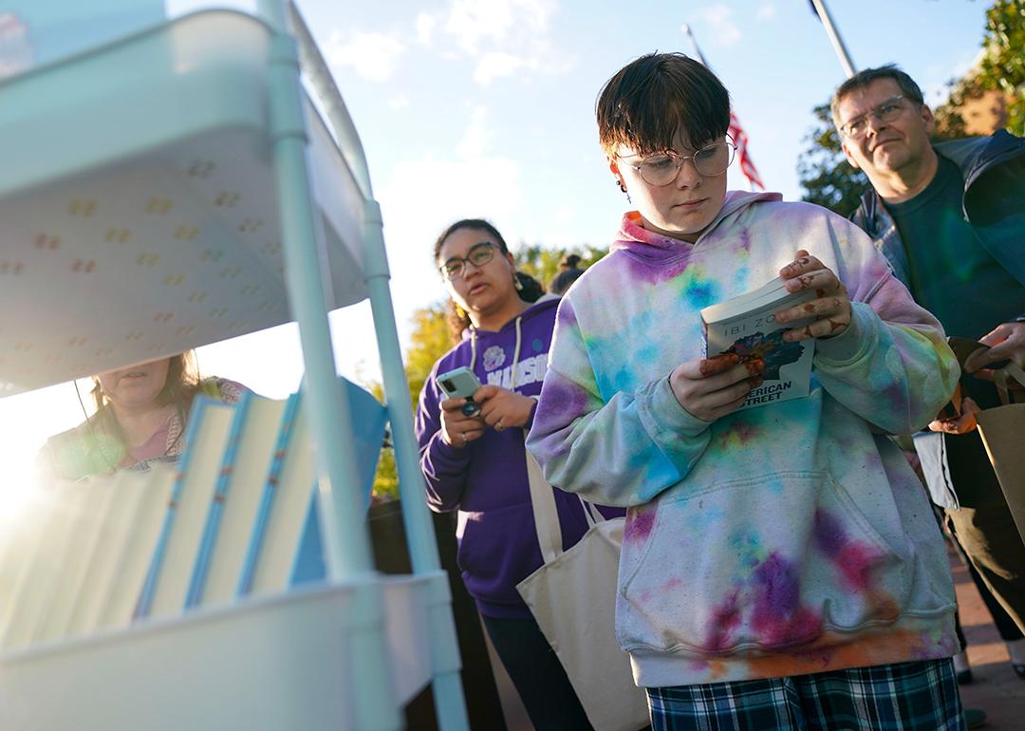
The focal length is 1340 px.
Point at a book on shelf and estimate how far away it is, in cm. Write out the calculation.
Position in the image: (187, 509)
Opposite edges: (158, 615), (217, 402)
Apparent size = sqrt((217 - 158)^2 + (615 - 402)^2) = 221 px
Actual size ≈ 20.3 cm
Depth = focal length * actual size / apparent size = 1340 * 20.3 / 221 = 123.1 cm
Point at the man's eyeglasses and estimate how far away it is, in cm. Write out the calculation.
Position in the image: (673, 162)
Opposite edges: (626, 166), (735, 151)
Apparent size = sqrt((735 - 626)^2 + (166 - 151)^2) = 110 px
Actual size ≈ 13.7 cm
Depth = focal length * actual size / apparent size = 1340 * 13.7 / 110 = 166.9 cm
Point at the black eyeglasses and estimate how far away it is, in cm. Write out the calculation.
Position in the image: (879, 113)
Opposite edges: (844, 133), (903, 99)
Apparent size = sqrt((903 - 844)^2 + (133 - 99)^2) = 68 px
Actual size ≈ 12.4 cm
Depth = focal length * actual size / apparent size = 1340 * 12.4 / 68 = 244.4 cm
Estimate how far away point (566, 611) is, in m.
2.131
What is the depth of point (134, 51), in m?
1.166
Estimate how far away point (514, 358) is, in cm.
246.2
